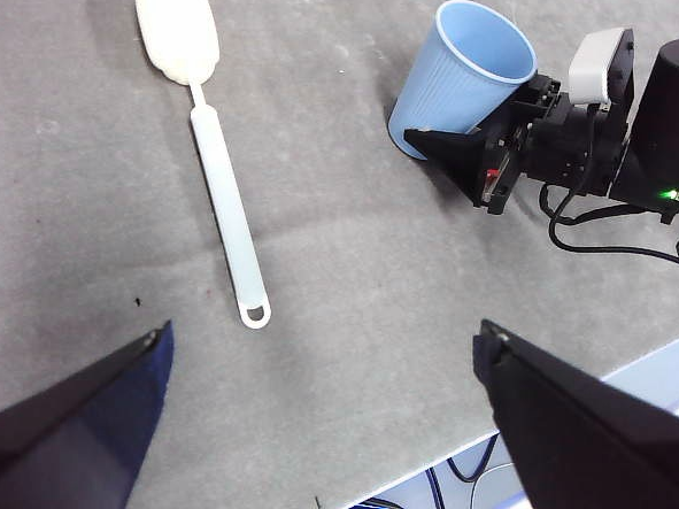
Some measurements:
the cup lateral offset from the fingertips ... Right by 9 cm
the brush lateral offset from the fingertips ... Left by 7 cm
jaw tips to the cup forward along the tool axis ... 25 cm
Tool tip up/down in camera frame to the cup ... Up
